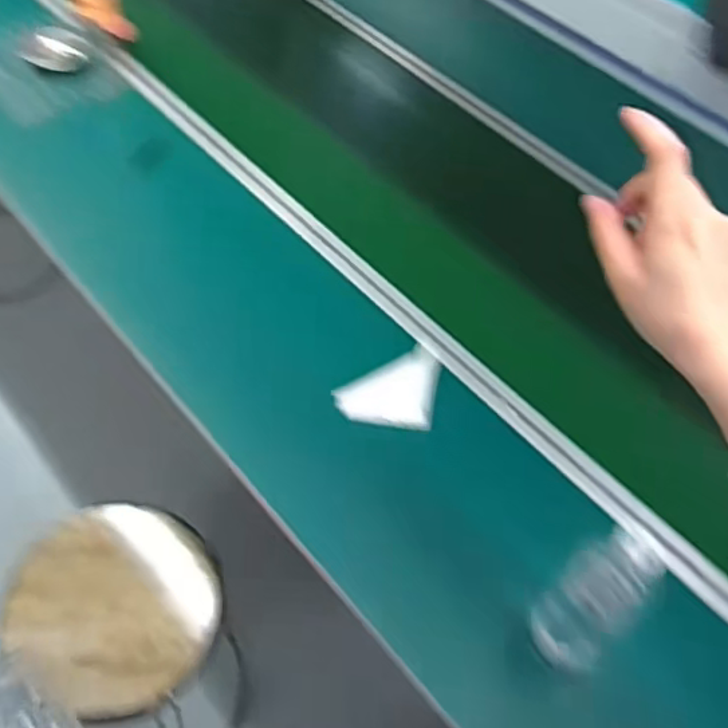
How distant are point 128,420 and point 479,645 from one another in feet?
4.067

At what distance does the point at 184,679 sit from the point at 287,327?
0.493 m

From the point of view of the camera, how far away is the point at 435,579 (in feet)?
3.238

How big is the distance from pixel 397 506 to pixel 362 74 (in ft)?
3.544

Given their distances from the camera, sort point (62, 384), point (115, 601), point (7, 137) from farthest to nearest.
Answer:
point (62, 384) > point (7, 137) > point (115, 601)

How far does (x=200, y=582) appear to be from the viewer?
41.82 inches

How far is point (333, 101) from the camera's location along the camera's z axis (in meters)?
1.755

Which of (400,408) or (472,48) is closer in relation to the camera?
(400,408)

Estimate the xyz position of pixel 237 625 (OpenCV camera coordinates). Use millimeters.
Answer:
(-234, 483, 1423)

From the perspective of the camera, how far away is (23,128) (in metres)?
1.193

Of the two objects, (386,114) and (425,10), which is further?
(425,10)

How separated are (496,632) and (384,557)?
176 millimetres

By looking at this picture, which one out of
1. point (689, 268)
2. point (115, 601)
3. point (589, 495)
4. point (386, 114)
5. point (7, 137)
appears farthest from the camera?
point (386, 114)

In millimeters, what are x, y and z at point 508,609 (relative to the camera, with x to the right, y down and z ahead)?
(173, 294, 923)

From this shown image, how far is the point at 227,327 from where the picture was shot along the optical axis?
1082mm

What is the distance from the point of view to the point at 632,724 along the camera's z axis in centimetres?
83.6

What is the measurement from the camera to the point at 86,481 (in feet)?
6.251

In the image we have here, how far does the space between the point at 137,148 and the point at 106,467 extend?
3.227ft

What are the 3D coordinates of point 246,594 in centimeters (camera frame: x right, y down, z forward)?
(-21.3, 41.5, 138.3)

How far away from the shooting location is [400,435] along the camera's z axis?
1.014m

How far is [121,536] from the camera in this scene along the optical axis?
1041mm

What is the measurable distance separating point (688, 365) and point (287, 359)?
69.2 cm

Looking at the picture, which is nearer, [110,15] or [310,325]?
[310,325]
